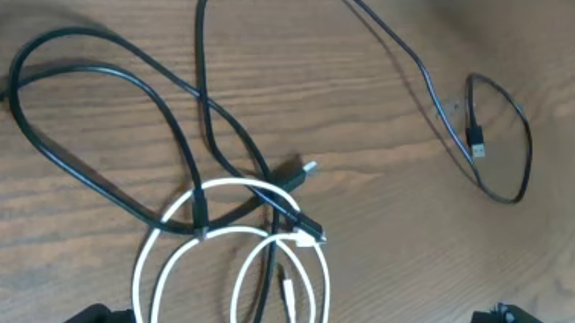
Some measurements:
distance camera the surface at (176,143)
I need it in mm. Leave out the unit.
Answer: 322
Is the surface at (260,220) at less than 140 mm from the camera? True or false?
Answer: False.
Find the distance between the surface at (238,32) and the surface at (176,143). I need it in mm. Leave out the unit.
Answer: 105
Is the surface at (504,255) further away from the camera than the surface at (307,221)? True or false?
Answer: True.
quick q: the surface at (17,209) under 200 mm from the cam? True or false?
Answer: False.
